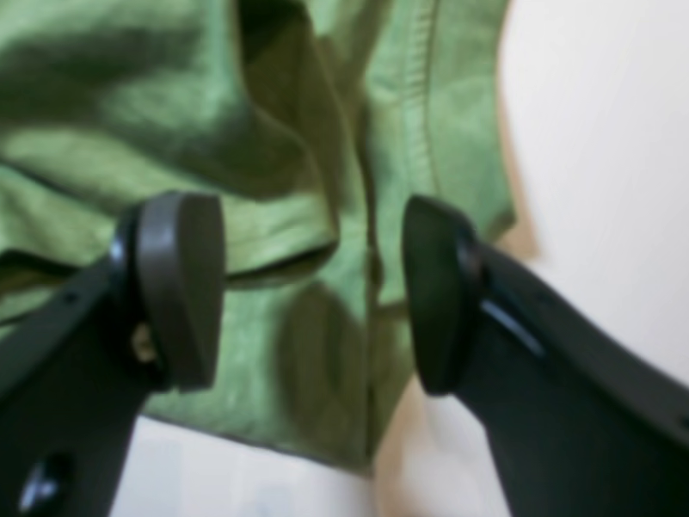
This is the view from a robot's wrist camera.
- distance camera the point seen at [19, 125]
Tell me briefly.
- The point seen at [19, 125] sits about 0.130 m away.
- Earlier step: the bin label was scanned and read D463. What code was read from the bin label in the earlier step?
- D463
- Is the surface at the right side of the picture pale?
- Yes, the surface there is pale.
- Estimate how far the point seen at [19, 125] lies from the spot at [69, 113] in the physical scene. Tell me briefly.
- Around 0.015 m.
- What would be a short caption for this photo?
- Gripper over crumpled green cloth
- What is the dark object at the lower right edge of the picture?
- A gripper finger
